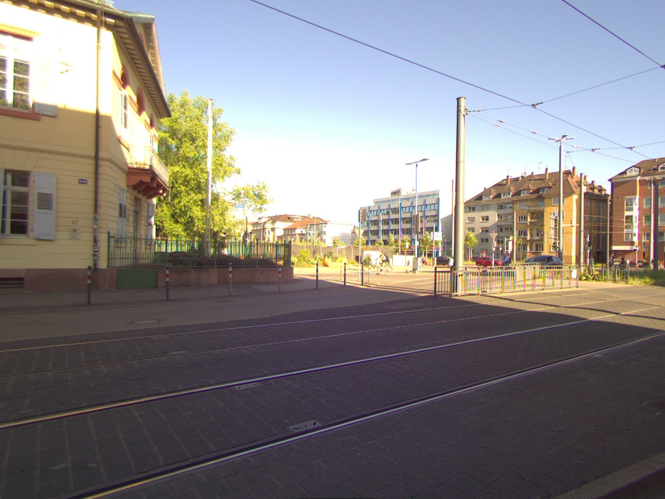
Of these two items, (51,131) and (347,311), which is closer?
(347,311)

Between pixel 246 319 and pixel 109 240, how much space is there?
9.14m

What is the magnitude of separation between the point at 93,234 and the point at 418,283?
1260cm

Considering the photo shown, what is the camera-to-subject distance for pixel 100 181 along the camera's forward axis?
14.0m

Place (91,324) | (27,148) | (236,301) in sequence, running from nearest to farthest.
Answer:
1. (91,324)
2. (236,301)
3. (27,148)

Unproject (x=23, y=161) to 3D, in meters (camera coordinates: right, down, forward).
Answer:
(-9.61, -2.62, 12.92)

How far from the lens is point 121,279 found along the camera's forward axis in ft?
47.4

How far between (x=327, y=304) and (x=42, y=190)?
9.92 meters

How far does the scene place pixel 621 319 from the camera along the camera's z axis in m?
8.58

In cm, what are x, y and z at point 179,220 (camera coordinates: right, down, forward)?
(-2066, -380, 5590)

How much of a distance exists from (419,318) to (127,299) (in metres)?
8.09

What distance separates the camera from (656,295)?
13.8 m

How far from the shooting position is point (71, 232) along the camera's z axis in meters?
13.6

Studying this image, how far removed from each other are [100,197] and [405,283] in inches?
482

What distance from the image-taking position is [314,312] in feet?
29.7

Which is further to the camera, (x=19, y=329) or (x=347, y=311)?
(x=347, y=311)

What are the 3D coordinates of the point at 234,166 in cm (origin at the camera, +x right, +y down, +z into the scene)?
(-1482, -1198, 6207)

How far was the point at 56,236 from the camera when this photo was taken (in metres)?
13.4

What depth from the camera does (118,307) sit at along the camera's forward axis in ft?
33.6

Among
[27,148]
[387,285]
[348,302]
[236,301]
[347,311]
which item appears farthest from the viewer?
[387,285]

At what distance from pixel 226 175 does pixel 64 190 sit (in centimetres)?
4056

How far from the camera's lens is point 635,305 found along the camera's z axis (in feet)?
35.9

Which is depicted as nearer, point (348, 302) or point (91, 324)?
point (91, 324)
